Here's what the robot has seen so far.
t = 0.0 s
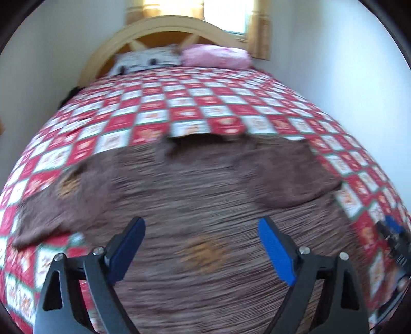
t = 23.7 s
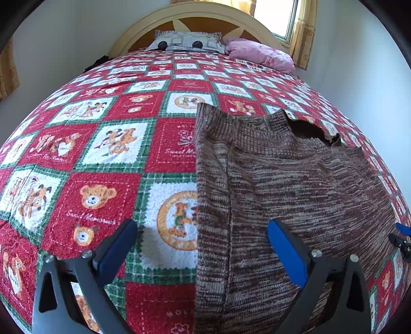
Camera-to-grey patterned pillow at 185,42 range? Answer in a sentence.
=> The distance from the camera to the grey patterned pillow at 185,42 is 34.1 inches.
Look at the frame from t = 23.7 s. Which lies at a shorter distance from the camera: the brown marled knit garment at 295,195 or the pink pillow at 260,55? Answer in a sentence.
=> When the brown marled knit garment at 295,195 and the pink pillow at 260,55 are compared by distance to the camera, the closer is the brown marled knit garment.
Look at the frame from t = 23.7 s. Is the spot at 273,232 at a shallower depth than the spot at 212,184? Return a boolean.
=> True
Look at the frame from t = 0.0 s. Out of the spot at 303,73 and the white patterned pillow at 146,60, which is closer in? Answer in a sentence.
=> Comparing the spot at 303,73 and the white patterned pillow at 146,60, the smaller distance from the camera belongs to the white patterned pillow at 146,60.
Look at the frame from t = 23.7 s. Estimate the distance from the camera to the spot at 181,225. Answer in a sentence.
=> The distance between the lens and the spot at 181,225 is 4.7 inches.
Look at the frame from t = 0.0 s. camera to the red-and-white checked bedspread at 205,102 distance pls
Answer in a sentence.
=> The camera sees the red-and-white checked bedspread at 205,102 at a depth of 18.9 inches.
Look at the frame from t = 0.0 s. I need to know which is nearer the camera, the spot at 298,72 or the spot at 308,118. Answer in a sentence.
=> Measured from the camera, the closer of the spot at 298,72 and the spot at 308,118 is the spot at 308,118.
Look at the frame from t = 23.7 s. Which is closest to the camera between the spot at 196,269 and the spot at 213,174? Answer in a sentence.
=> In the comparison between the spot at 196,269 and the spot at 213,174, the closer to the camera is the spot at 196,269.
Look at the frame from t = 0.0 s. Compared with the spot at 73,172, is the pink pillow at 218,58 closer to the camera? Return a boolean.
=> False
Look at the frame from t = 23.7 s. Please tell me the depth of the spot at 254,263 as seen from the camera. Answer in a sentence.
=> The spot at 254,263 has a depth from the camera of 3.7 inches.
